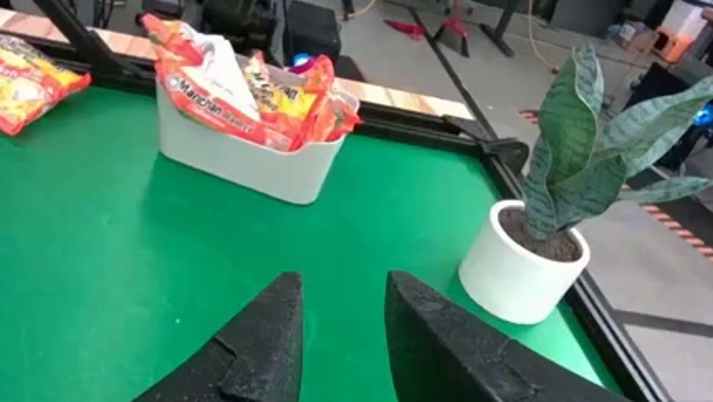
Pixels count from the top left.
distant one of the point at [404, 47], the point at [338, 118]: The point at [404, 47].
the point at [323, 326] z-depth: 43.1 cm.
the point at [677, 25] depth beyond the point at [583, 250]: 424.5 cm.
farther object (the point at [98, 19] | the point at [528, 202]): The point at [98, 19].
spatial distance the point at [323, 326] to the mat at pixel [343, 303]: 3.5 cm.
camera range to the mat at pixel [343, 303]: 46.0 cm.
